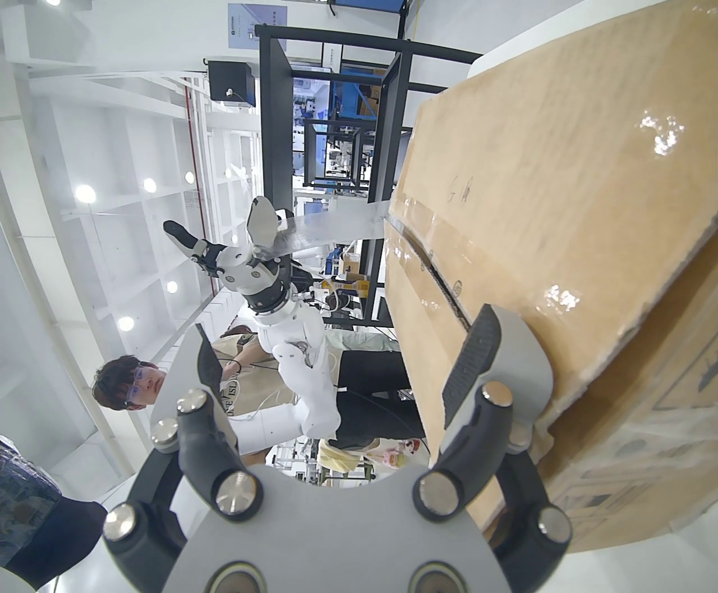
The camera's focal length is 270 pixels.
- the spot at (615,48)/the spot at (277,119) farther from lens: The spot at (277,119)
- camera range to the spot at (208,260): 334 millimetres
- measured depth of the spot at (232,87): 3419 millimetres
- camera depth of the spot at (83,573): 312 millimetres
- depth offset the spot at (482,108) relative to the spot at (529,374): 81 millimetres
